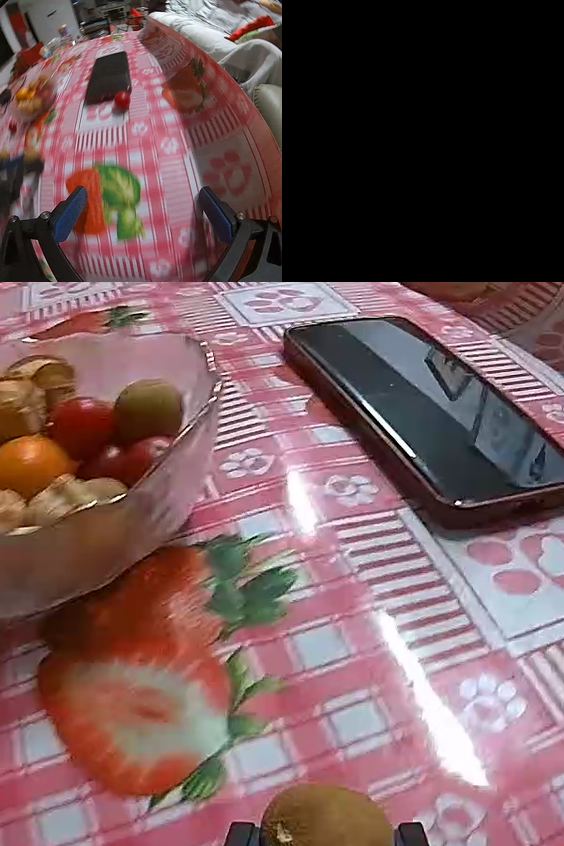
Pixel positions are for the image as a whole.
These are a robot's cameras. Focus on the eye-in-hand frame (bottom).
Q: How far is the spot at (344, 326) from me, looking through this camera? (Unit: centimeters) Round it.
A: 28 centimeters
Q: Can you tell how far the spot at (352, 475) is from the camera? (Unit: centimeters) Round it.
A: 21 centimeters
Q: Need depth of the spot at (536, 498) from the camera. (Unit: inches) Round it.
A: 8 inches
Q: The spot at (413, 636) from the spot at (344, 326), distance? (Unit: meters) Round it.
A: 0.19 meters
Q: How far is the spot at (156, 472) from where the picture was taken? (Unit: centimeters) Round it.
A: 14 centimeters
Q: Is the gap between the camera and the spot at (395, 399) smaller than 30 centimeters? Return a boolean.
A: true
